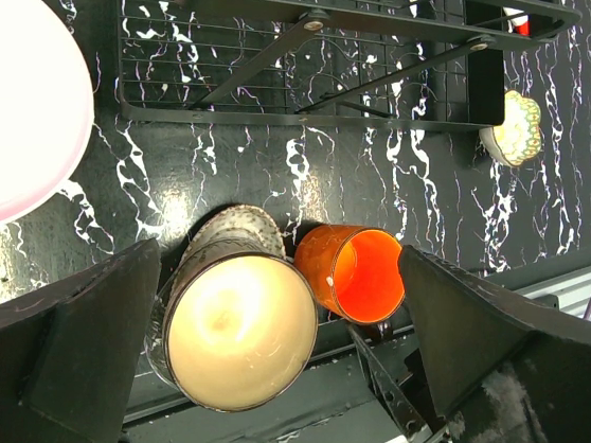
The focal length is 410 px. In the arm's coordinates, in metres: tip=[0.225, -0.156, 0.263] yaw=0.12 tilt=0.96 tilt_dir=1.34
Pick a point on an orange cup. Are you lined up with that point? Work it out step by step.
Orange cup: pixel (347, 263)
Spot straight below the gripper: (161, 221)
Offset right in the picture ≈ 0.193 m
Offset up in the picture ≈ -0.046 m
Picture right, in the arm's axes = (cos(yaw), sin(yaw)) = (cos(0.12), sin(0.12)) = (0.993, 0.120)
Picture up, in the arm's axes = (-sin(yaw), cos(yaw)) = (-0.120, 0.993)
Move = offset right × picture right + offset up × picture up = 0.193 × (0.993, 0.120) + (-0.046) × (-0.120, 0.993) = (0.197, -0.023) m
Goal = tip + move = (0.225, -0.156) + (0.197, -0.023) = (0.422, -0.179) m
Distance to move = √(0.197² + (-0.023)²) = 0.198 m
Lined up (within 0.02 m)? 0.198 ≥ 0.02, so no
